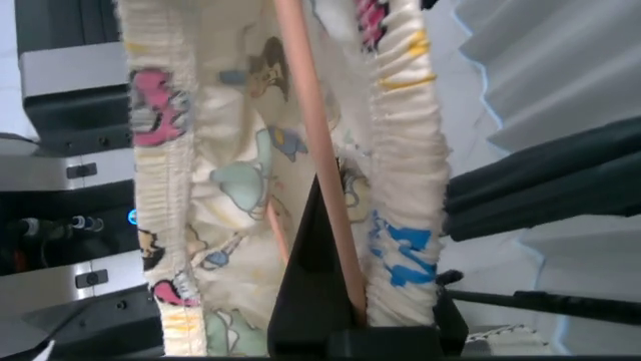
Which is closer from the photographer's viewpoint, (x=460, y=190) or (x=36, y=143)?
(x=36, y=143)

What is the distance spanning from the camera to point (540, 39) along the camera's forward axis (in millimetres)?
1115

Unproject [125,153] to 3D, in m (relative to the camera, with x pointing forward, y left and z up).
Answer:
(0.331, 0.198, 0.027)

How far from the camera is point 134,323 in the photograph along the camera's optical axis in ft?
0.993

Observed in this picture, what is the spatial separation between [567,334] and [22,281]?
1.548 m

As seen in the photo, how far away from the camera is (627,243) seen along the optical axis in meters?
0.932

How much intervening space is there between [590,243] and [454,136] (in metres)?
0.578

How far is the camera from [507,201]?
1.921 feet

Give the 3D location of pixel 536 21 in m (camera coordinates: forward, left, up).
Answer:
(1.118, -0.782, 0.563)

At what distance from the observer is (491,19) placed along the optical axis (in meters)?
1.246

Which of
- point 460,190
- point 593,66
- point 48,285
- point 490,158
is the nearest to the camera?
point 48,285

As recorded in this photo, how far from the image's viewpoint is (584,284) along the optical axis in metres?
1.041

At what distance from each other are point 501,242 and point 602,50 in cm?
70.2

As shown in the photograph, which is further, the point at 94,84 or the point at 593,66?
the point at 593,66

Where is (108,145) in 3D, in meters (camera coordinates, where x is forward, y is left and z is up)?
(0.337, 0.219, 0.036)

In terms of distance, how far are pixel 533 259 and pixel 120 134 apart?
142.7 cm

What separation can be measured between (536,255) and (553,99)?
0.584 metres

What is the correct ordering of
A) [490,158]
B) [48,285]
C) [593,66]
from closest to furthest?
1. [48,285]
2. [593,66]
3. [490,158]

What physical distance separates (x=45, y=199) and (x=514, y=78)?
4.745 ft

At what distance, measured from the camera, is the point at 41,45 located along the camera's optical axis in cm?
33.3

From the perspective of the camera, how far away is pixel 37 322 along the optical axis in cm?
27.9

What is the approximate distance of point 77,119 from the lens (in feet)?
1.108

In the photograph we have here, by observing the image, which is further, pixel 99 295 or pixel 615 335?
pixel 615 335
